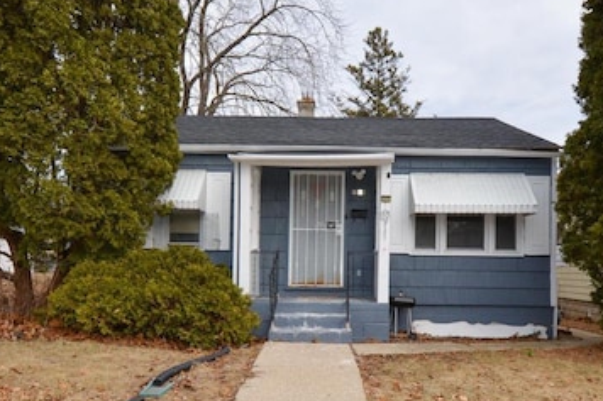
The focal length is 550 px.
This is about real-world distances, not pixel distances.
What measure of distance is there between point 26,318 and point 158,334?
226 cm

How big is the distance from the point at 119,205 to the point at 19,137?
61.7 inches

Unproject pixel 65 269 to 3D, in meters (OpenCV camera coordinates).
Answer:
(-3.62, 1.08, 8.55)

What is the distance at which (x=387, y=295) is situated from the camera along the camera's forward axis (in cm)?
906

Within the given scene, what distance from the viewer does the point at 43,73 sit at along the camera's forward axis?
26.0 feet

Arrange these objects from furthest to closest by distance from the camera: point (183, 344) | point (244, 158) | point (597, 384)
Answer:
point (244, 158) > point (183, 344) > point (597, 384)

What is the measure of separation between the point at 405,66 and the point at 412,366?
2694cm

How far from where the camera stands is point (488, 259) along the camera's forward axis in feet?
32.1

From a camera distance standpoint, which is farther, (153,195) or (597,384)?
(153,195)

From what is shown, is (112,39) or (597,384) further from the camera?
(112,39)

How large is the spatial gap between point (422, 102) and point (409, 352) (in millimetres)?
25176

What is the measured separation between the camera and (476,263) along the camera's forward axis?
9.78 meters

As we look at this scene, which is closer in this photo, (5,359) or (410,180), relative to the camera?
(5,359)

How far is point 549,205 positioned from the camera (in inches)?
388

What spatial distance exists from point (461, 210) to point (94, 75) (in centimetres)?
607

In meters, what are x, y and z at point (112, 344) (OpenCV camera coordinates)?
(-2.57, 1.98, 7.48)

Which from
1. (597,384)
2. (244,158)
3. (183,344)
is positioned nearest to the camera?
(597,384)

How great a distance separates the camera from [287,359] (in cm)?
704

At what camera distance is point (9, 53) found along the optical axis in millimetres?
7937

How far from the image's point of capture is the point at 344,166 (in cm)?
998

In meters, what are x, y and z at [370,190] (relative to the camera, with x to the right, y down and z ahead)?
(1.29, -0.17, 10.40)

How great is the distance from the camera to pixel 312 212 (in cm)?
1041

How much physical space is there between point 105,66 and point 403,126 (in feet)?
19.4
